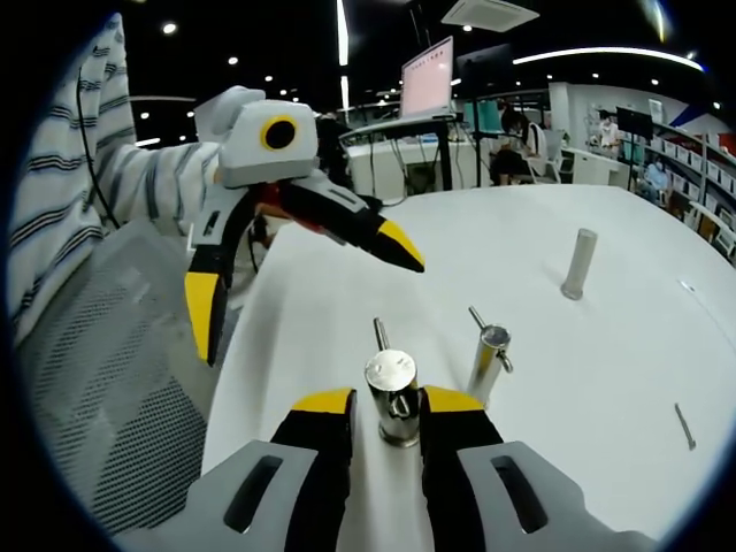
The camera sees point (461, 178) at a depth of 1786mm.
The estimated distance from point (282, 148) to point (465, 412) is 187mm.
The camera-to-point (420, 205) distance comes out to 437mm.
